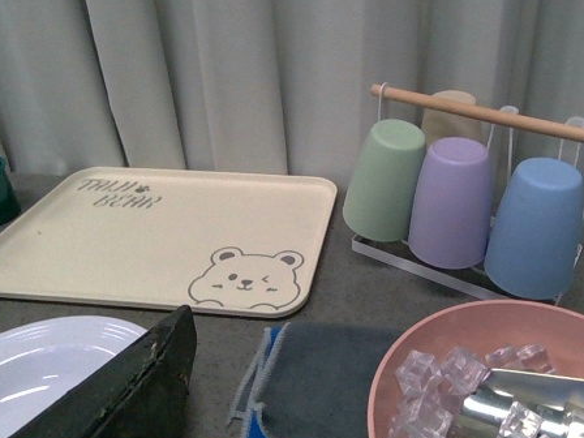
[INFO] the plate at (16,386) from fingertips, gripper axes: 11.1 inches to the left, 10.5 inches down and 8.2 inches forward.
